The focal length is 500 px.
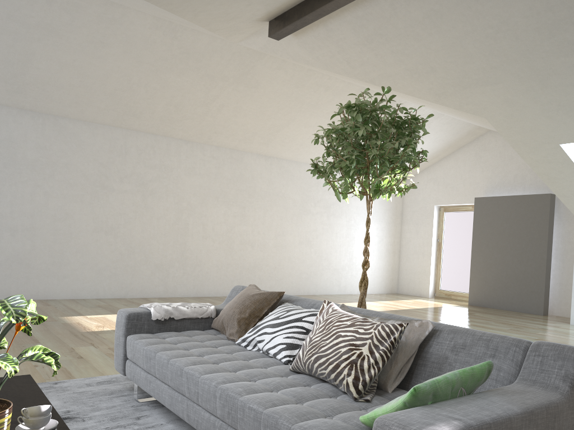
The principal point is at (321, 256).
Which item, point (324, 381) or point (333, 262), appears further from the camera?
point (333, 262)

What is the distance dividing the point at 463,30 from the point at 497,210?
5.46m

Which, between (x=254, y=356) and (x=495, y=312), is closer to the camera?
(x=254, y=356)

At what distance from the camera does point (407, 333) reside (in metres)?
2.17

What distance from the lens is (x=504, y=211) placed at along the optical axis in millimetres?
9792

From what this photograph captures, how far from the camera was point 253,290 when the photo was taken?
10.5 feet

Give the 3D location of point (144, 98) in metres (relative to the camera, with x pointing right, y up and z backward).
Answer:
(-2.65, 2.36, -7.44)

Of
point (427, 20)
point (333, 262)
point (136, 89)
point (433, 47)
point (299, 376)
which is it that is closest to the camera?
point (299, 376)

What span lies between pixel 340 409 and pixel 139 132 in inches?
298

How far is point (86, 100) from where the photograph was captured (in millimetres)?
7250

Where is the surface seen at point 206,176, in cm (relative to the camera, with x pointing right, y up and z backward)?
(-209, 144, -901)

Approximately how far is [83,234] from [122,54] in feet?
9.41

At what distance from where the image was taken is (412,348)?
7.04 ft

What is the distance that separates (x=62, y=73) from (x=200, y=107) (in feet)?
6.51

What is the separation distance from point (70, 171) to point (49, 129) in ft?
2.20

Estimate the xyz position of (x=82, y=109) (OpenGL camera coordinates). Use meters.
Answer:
(-3.57, 2.20, -7.43)

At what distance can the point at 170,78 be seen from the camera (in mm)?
7109

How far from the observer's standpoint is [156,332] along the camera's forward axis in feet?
10.3

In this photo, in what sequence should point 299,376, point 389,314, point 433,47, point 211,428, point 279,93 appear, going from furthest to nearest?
1. point 279,93
2. point 433,47
3. point 389,314
4. point 299,376
5. point 211,428

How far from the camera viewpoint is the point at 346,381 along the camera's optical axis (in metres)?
1.97

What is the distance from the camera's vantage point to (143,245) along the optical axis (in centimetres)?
836

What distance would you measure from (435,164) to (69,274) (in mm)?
7963

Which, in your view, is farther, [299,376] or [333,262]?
[333,262]
